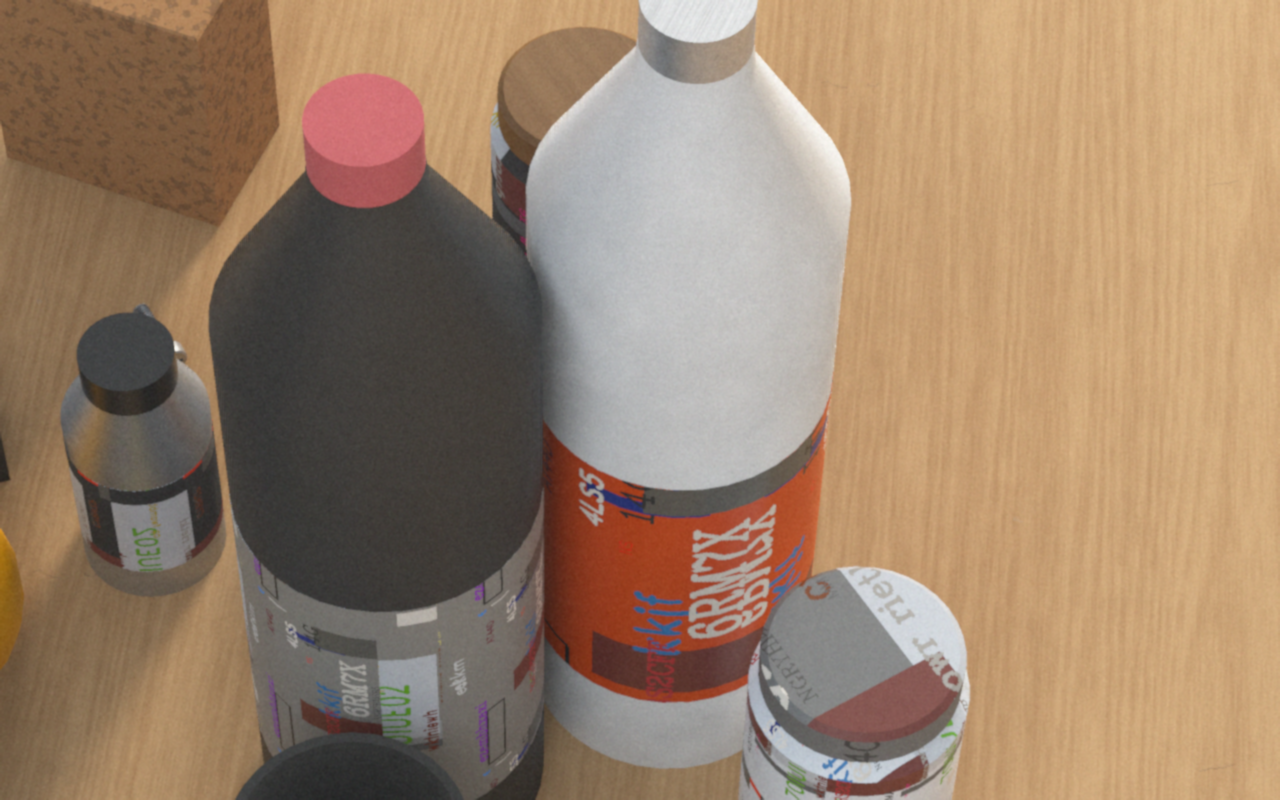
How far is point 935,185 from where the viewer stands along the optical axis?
4.219 ft

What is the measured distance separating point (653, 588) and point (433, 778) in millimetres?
93

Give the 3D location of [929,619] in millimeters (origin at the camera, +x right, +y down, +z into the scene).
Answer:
(82, 62, 1025)

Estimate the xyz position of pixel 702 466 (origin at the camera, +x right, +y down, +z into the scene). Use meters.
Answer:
(0.017, 0.019, 1.010)

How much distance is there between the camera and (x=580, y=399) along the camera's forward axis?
1002 millimetres

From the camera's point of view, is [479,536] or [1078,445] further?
[1078,445]

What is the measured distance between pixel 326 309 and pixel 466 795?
0.733ft

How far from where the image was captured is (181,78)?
120.8cm

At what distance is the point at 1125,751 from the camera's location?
3.778 feet

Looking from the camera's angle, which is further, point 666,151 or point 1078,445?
point 1078,445

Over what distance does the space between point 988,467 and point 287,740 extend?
0.896 feet

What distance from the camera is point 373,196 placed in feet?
2.932

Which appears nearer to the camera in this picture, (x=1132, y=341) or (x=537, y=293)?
(x=537, y=293)

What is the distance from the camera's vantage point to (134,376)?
1104 mm

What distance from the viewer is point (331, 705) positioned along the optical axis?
1.039 m

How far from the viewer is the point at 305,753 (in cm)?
101.6

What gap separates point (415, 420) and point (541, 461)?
82 mm

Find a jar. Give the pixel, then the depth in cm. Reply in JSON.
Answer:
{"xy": [855, 693], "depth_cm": 101.0}
